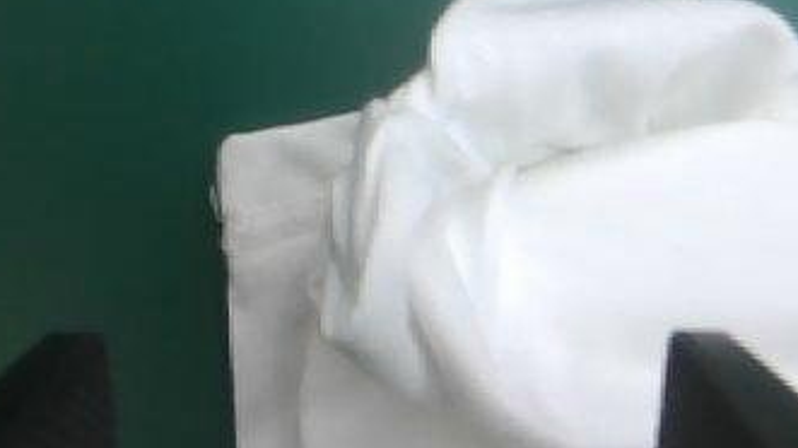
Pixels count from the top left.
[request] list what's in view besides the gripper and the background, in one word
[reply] fabric
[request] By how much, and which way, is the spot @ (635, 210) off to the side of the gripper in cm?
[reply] right: 5.0 cm
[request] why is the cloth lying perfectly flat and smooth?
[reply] it isn't flat, it's bunched up and folded over itself.
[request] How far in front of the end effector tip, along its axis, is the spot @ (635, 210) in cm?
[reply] 11.3 cm
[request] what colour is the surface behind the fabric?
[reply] it's dark green.
